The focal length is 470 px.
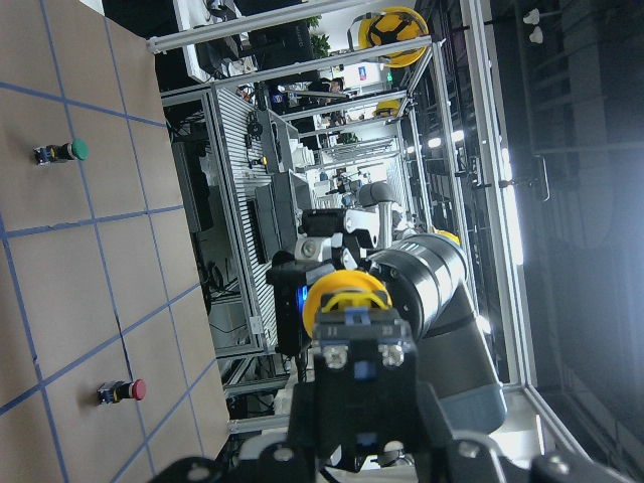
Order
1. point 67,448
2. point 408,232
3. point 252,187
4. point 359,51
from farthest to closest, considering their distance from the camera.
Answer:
1. point 252,187
2. point 359,51
3. point 67,448
4. point 408,232

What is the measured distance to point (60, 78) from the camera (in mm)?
906

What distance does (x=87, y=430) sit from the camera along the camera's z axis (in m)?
0.815

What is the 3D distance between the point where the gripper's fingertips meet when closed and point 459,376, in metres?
0.295

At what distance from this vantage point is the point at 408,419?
13.6cm

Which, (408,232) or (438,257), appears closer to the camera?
(438,257)

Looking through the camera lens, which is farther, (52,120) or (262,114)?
(262,114)

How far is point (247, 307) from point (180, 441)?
0.929 m

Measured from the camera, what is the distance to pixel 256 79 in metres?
1.968

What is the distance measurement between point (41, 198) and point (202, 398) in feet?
2.435

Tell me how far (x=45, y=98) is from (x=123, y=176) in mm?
259

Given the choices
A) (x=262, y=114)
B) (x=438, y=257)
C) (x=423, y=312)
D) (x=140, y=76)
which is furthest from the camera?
(x=262, y=114)

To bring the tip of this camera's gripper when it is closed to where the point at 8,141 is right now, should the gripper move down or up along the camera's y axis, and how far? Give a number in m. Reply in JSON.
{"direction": "up", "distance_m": 0.221}

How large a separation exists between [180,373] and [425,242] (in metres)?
0.976

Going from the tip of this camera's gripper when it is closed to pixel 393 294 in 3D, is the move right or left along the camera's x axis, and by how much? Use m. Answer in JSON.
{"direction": "right", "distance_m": 0.032}

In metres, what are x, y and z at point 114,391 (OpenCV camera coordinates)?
(-0.388, 0.274, 0.860)

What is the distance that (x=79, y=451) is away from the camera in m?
0.789

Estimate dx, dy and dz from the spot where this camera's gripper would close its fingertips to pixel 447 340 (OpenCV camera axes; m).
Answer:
(0.100, 0.032, 0.270)

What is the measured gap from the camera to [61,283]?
81.5 cm

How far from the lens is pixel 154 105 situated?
131.8 centimetres

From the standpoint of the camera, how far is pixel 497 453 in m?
0.113

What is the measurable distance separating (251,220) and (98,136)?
1.176 metres

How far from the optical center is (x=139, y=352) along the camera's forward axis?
3.369 ft

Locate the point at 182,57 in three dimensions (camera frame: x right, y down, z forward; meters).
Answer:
(-0.567, -0.741, 1.861)

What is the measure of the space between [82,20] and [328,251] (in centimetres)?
100.3

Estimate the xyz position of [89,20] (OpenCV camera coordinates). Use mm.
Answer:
(-528, -499, 1041)

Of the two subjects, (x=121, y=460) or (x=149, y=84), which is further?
(x=149, y=84)
